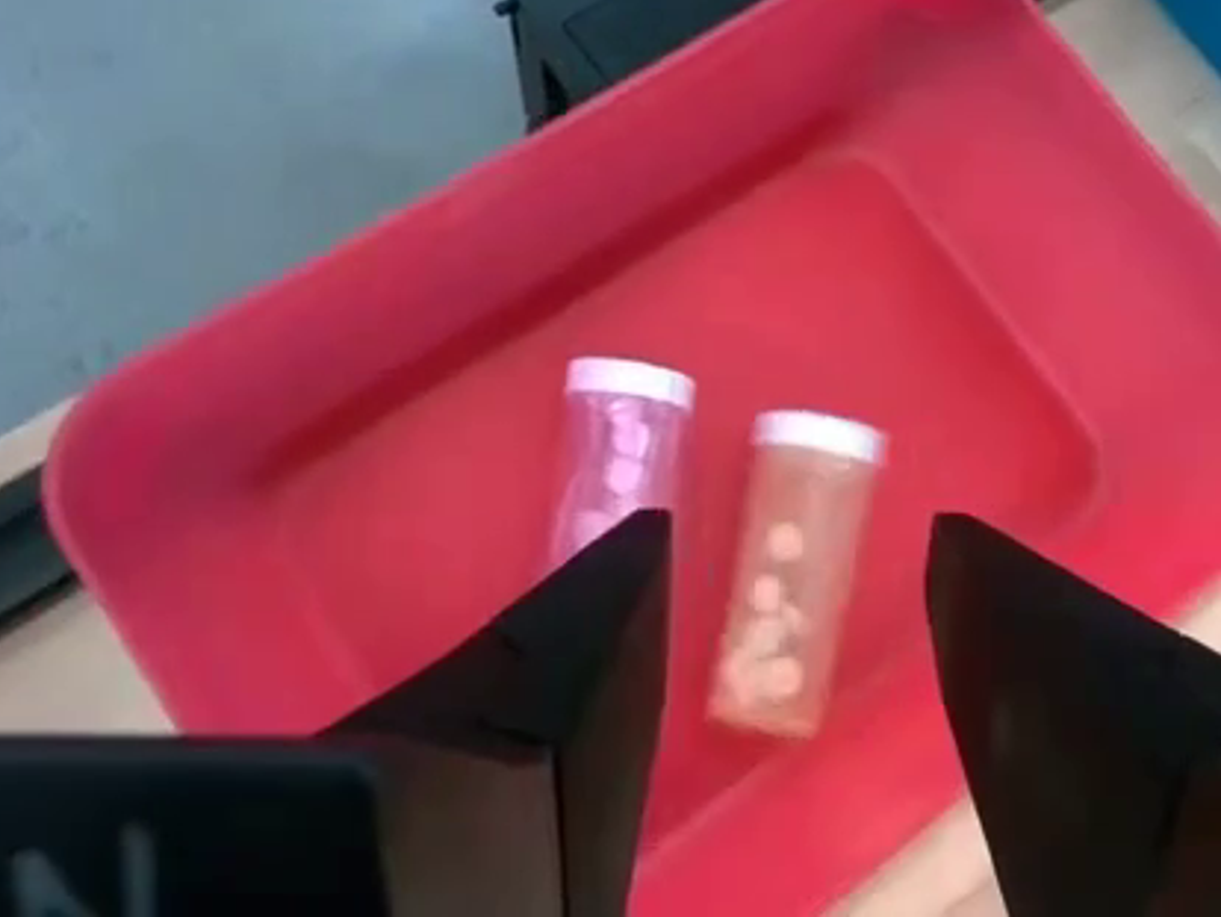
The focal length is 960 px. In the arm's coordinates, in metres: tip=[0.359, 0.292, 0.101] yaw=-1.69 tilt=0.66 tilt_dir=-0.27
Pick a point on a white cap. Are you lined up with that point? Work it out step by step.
White cap: at (815, 431)
Spot straight below the gripper: (714, 625)
Error right in the image ~ 0.021 m
Error up in the image ~ 0.039 m
Image right, in the arm's axes = (cos(yaw), sin(yaw)) = (cos(-1.69), sin(-1.69)) = (-0.119, -0.993)
Image up, in the arm's axes = (-sin(yaw), cos(yaw)) = (0.993, -0.119)
Move = error right * image right + error up * image up = 0.021 * (-0.119, -0.993) + 0.039 * (0.993, -0.119) = (0.036, -0.025) m
Goal = tip + move = (0.359, 0.292) + (0.036, -0.025) = (0.395, 0.267) m
Distance to move = sqrt(0.036**2 + (-0.025)**2) = 0.044 m
Lined up (within 0.02 m)? 0.044 >= 0.02, so no
